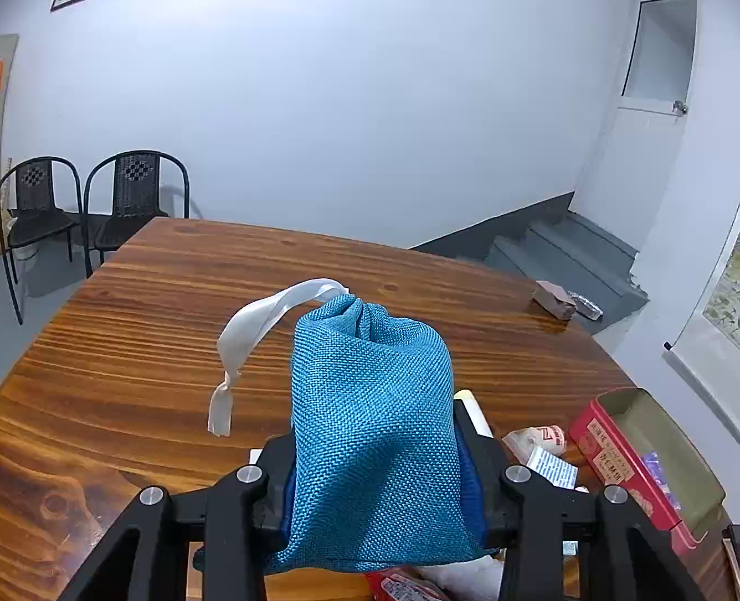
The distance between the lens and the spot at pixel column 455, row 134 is 1.68m.
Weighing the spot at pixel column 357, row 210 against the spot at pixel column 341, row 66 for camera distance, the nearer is the spot at pixel column 341, row 66.
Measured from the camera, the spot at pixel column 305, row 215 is 1.83m away.
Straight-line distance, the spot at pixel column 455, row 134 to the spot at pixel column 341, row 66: 0.72m.
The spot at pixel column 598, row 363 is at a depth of 0.54m.
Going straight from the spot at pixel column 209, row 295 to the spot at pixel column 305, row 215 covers 1.49m.
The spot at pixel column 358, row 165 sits 1.73m from the camera.
